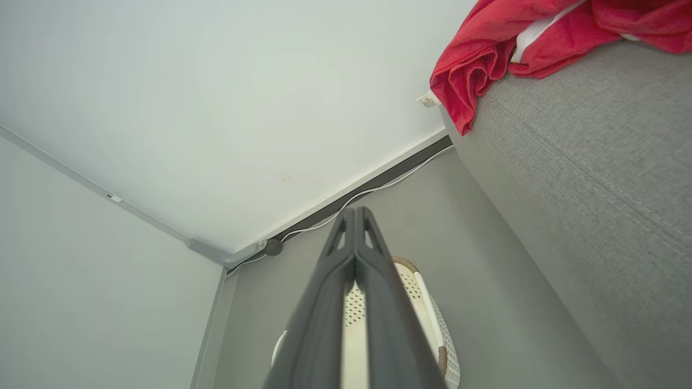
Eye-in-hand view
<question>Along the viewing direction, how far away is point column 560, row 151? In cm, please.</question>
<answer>20.8</answer>
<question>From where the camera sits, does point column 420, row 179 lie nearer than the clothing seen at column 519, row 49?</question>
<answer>no</answer>
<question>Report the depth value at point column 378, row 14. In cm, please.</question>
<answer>51.8</answer>
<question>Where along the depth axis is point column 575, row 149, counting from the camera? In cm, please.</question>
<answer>19.7</answer>
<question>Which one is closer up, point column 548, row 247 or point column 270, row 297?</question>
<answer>point column 548, row 247</answer>
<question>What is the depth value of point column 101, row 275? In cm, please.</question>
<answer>60.7</answer>
